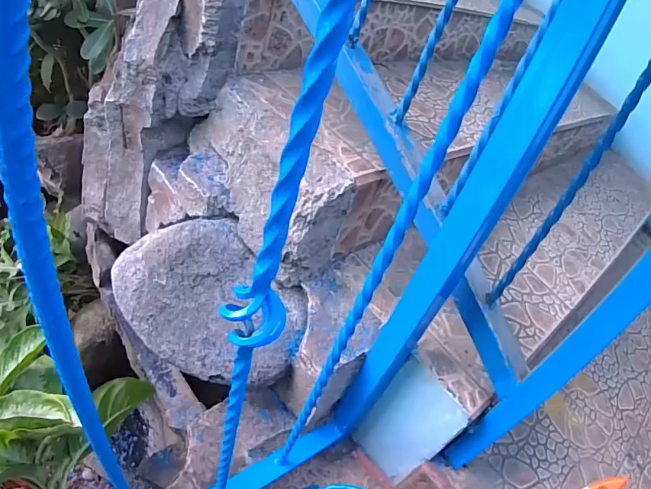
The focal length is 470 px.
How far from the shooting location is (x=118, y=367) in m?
1.151

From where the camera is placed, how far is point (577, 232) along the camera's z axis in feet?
3.272

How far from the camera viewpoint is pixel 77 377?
0.701 feet

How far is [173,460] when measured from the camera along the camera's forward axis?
2.536 ft

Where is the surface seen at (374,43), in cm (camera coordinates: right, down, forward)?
(9.5, -41.6, 90.7)

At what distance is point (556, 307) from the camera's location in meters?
0.771

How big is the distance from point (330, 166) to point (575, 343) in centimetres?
37.3

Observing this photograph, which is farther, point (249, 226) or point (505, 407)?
point (249, 226)

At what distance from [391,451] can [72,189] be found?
101.5 centimetres

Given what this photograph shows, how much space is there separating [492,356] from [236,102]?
52.2cm

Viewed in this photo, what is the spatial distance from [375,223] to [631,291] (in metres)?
0.409

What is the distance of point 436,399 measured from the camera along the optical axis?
1.977 ft

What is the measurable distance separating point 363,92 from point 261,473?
1.886 ft

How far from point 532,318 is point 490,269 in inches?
4.57

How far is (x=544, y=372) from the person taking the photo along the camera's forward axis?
0.492 m

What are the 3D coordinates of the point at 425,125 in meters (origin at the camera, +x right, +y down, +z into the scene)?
(0.169, -0.206, 0.779)

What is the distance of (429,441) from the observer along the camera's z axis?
2.120 ft

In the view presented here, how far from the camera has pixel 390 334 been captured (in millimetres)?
587

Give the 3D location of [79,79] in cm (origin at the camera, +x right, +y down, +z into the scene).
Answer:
(-67.1, -45.0, 109.3)
